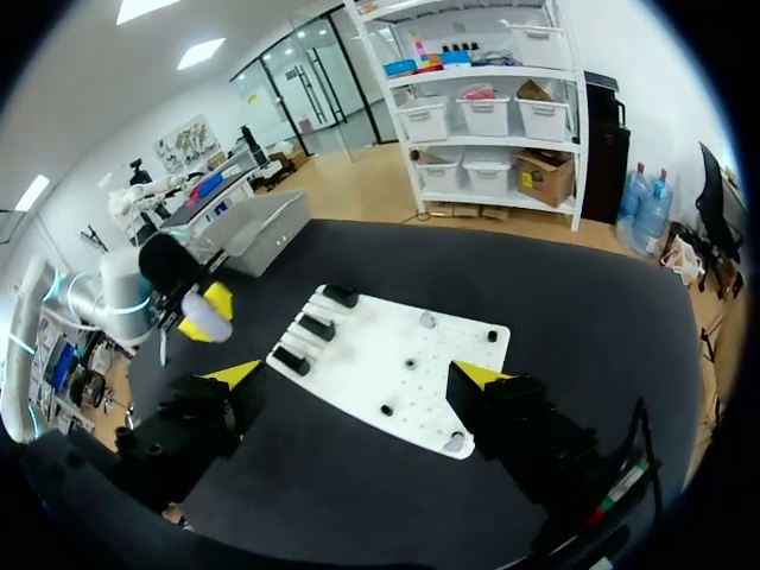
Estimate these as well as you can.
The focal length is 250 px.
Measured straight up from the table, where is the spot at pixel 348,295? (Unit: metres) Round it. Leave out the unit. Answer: 0.03
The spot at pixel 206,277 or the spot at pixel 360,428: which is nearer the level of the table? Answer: spot at pixel 360,428
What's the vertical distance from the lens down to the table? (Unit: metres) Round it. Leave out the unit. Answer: 0.27
